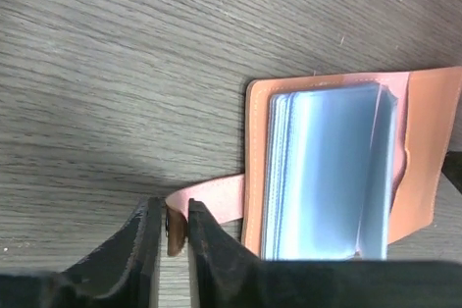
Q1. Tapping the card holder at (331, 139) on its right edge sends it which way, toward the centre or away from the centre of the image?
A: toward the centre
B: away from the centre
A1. A

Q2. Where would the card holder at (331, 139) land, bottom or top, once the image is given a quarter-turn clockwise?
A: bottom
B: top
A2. A

